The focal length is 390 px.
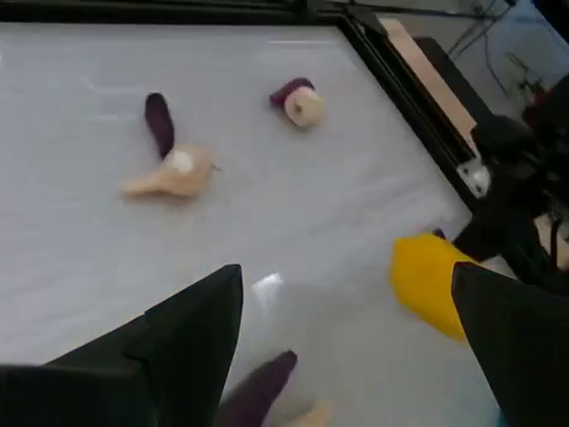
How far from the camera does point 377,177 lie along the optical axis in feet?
1.466

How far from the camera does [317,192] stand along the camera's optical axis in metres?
0.392

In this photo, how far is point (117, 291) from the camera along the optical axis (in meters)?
0.269

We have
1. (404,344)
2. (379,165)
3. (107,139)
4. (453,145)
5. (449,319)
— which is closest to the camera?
(449,319)

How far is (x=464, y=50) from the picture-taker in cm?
290.3

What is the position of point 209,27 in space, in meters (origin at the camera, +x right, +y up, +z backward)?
(-0.085, 0.210, -0.443)

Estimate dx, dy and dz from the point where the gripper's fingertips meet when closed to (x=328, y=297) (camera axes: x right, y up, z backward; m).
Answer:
(0.022, -0.054, -0.230)

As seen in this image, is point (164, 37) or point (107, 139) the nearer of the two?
point (107, 139)

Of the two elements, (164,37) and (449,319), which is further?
(164,37)

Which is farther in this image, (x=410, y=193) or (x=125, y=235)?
(x=410, y=193)

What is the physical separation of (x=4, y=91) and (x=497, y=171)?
359 mm

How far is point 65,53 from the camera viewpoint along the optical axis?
343 mm

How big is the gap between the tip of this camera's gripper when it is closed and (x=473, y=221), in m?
0.170

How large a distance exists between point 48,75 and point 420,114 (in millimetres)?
438

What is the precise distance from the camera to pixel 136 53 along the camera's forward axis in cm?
37.8

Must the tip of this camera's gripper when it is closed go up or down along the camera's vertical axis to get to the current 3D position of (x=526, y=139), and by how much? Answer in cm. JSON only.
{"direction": "up", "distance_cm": 6.7}

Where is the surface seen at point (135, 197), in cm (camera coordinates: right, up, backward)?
(-11.5, 1.2, -30.7)

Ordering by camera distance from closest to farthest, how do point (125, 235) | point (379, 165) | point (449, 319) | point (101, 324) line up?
point (449, 319) → point (101, 324) → point (125, 235) → point (379, 165)

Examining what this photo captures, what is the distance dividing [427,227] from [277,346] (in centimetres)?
24.3

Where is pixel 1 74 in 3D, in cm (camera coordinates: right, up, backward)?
(-21.7, 10.7, -31.0)

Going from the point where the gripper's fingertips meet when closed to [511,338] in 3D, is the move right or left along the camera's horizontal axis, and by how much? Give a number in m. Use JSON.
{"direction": "right", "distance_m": 0.030}

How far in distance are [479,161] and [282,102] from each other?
0.300 m

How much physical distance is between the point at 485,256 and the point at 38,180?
0.313 m

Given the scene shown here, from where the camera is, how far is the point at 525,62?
305.2 cm

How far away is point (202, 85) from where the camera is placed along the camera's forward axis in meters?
0.395

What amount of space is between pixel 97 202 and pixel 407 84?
0.455 metres

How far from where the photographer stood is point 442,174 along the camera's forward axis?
1.670 feet
